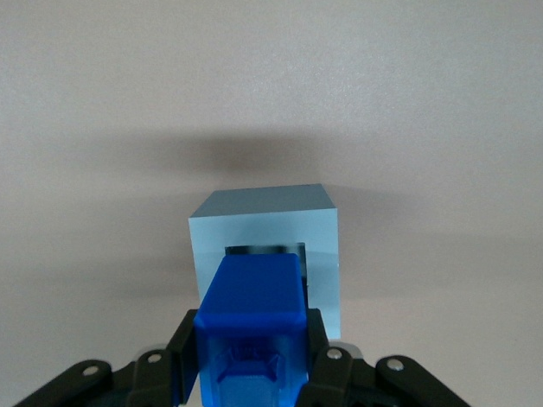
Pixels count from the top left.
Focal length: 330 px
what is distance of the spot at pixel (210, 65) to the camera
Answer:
253 mm
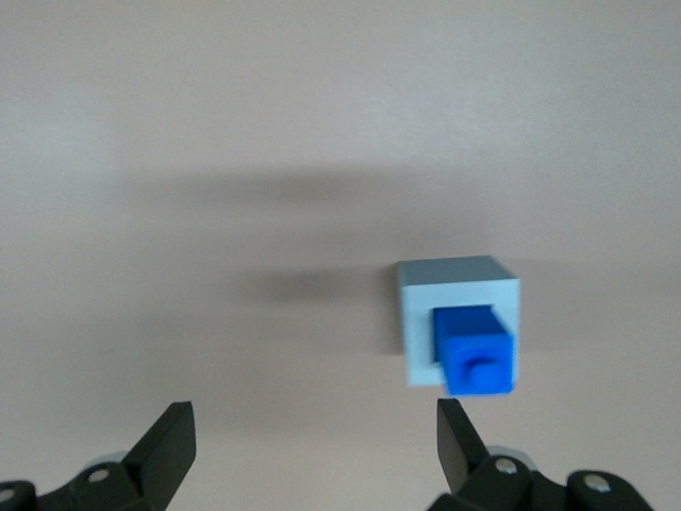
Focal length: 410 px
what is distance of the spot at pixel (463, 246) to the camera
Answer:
406 mm
